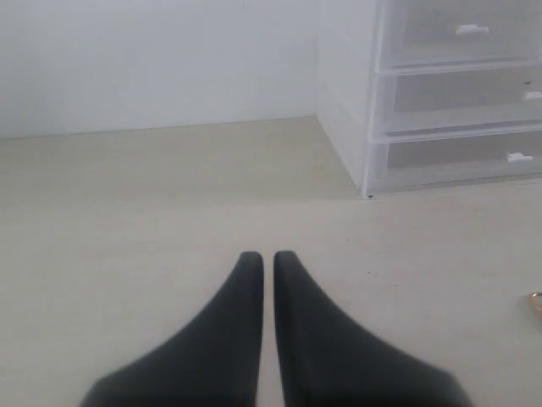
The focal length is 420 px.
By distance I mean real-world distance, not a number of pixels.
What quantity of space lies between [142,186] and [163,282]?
0.181 metres

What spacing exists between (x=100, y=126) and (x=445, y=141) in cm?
52.3

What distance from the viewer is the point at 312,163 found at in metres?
0.569

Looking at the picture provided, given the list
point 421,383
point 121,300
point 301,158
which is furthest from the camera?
point 301,158

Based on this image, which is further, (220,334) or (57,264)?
(57,264)

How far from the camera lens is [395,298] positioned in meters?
0.357

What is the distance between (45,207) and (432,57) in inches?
18.03

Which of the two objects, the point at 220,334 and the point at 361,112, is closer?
the point at 220,334

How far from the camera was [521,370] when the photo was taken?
0.298 meters

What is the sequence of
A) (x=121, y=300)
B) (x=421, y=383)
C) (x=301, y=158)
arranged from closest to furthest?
(x=421, y=383)
(x=121, y=300)
(x=301, y=158)

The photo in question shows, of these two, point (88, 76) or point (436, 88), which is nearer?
point (436, 88)

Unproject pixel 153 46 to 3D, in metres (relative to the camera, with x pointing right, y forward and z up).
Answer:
(-0.173, 0.628, 0.207)

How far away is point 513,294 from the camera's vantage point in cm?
36.0

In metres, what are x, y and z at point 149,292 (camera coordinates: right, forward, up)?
(-0.107, 0.372, -0.096)

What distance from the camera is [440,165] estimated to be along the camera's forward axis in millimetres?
487

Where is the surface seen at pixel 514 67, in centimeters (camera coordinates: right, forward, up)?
(25.0, 43.0, 11.9)

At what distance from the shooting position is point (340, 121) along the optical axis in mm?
550

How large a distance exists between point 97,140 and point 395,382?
0.662 meters

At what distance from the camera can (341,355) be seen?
0.223ft

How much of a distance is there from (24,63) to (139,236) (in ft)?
1.211

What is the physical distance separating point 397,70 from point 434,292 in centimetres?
21.5

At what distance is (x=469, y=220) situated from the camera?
44.9 cm

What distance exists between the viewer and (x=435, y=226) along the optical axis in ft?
1.448
